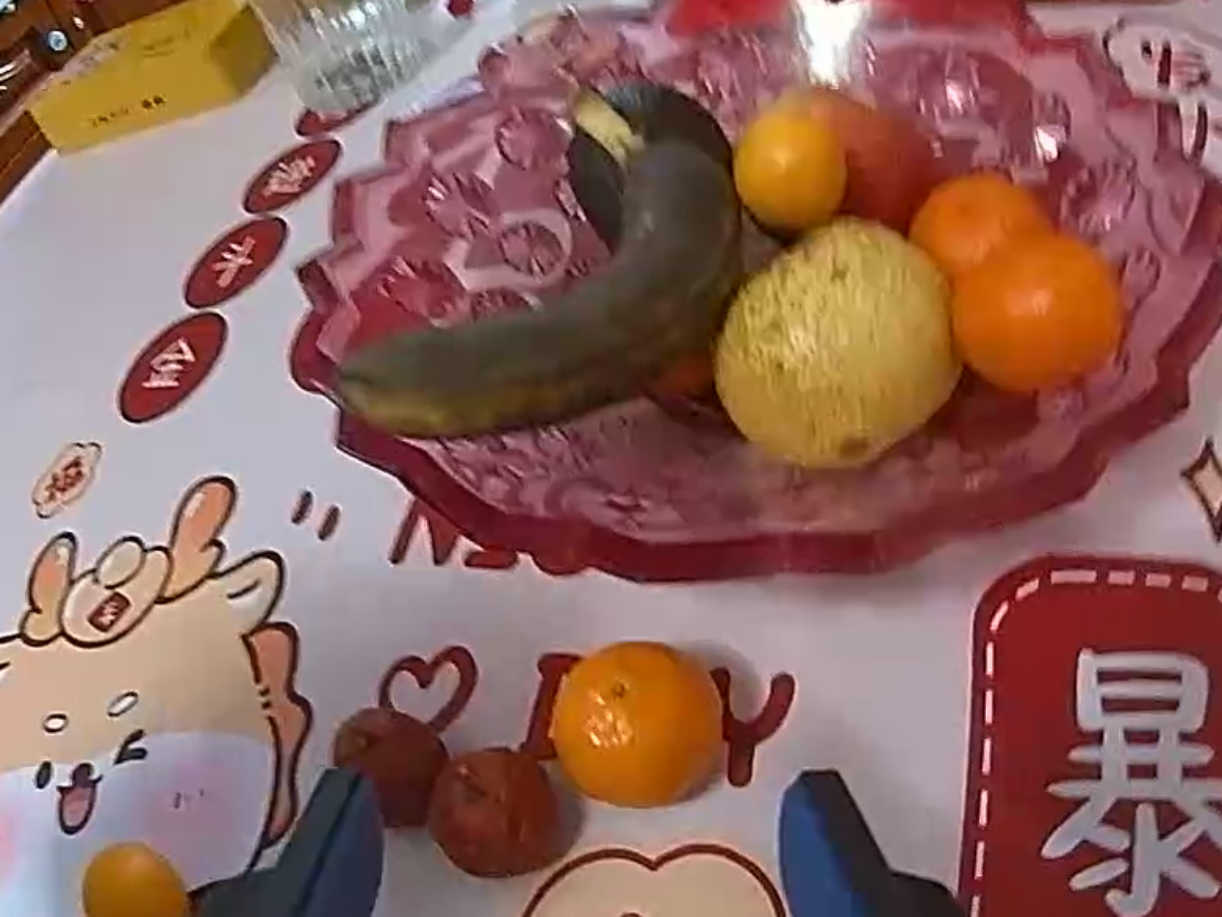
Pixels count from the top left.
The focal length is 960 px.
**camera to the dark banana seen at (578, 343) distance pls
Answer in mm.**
Approximately 222 mm.

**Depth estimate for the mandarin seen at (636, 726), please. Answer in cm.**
Approximately 21.4 cm.

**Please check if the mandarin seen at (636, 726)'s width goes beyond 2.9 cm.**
yes

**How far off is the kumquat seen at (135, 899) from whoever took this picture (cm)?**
About 22.6 cm from the camera.

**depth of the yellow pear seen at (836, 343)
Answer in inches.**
The yellow pear seen at (836, 343) sits about 8.8 in away.

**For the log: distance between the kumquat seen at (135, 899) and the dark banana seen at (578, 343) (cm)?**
Roughly 18.6 cm in a straight line.

